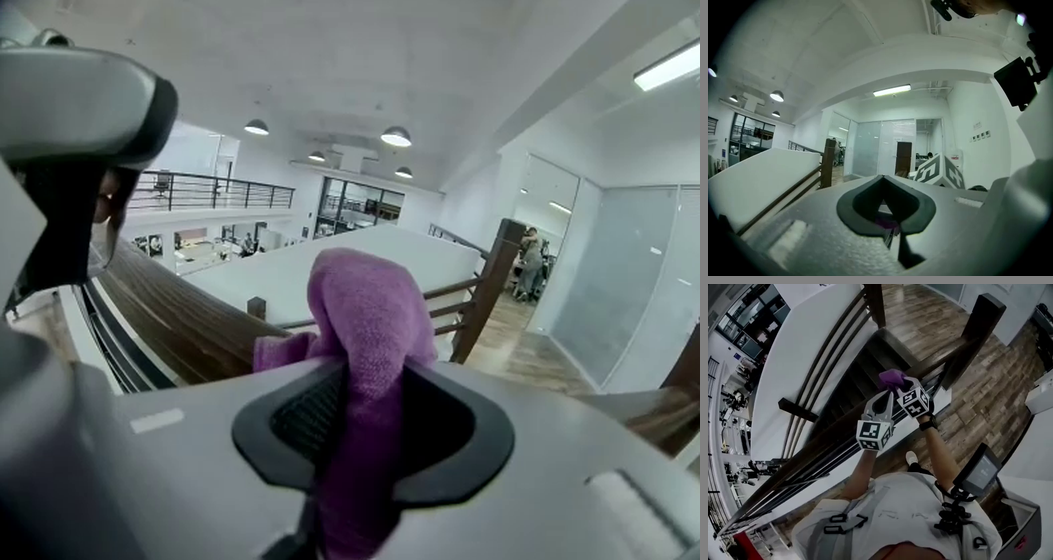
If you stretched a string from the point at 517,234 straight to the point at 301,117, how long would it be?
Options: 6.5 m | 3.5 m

6.5 m

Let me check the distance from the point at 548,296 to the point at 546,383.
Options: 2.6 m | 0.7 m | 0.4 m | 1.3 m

1.3 m

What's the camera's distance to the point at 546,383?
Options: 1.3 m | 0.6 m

1.3 m

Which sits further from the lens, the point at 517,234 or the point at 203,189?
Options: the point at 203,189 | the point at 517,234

the point at 203,189

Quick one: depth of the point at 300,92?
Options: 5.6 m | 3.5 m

3.5 m

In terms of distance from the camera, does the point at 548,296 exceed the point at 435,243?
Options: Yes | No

Yes

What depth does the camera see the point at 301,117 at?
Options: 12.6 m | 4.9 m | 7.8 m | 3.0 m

4.9 m

